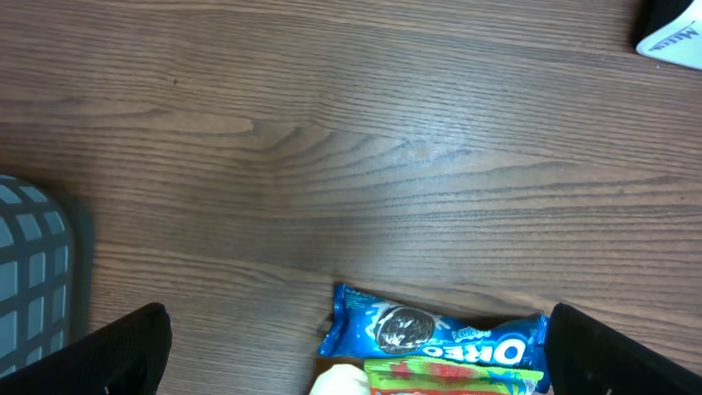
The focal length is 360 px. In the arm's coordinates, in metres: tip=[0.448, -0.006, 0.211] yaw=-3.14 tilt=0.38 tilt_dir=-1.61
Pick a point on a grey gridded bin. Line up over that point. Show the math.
Grey gridded bin: at (37, 252)
Going straight down, the gripper lands at: (347, 218)
Error right in the picture ≈ -0.206 m
Error up in the picture ≈ -0.015 m
Picture right, in the arm's axes = (cos(yaw), sin(yaw)) = (cos(-3.14), sin(-3.14)) = (-1.000, -0.002)
Picture up, in the arm's axes = (-sin(yaw), cos(yaw)) = (0.002, -1.000)
Move = error right · picture right + error up · picture up = -0.206 · (-1.000, -0.002) + (-0.015) · (0.002, -1.000) = (0.206, 0.015) m
Goal = tip + move = (0.448, -0.006) + (0.206, 0.015) = (0.654, 0.009) m
Length of the move = √(0.206² + 0.015²) = 0.207 m
Lined up before the move (within 0.02 m)? 0.207 ≥ 0.02, so no
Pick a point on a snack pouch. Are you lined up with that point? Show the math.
Snack pouch: at (381, 329)
Going straight down, the gripper lands at: (347, 218)
Error right in the picture ≈ 0.027 m
Error up in the picture ≈ -0.083 m
Picture right, in the arm's axes = (cos(yaw), sin(yaw)) = (cos(-3.14), sin(-3.14)) = (-1.000, -0.002)
Picture up, in the arm's axes = (-sin(yaw), cos(yaw)) = (0.002, -1.000)
Move = error right · picture right + error up · picture up = 0.027 · (-1.000, -0.002) + (-0.083) · (0.002, -1.000) = (-0.027, 0.083) m
Goal = tip + move = (0.448, -0.006) + (-0.027, 0.083) = (0.421, 0.077) m
Length of the move = √((-0.027)² + 0.083²) = 0.087 m
Lined up (within 0.02 m)? 0.087 ≥ 0.02, so no
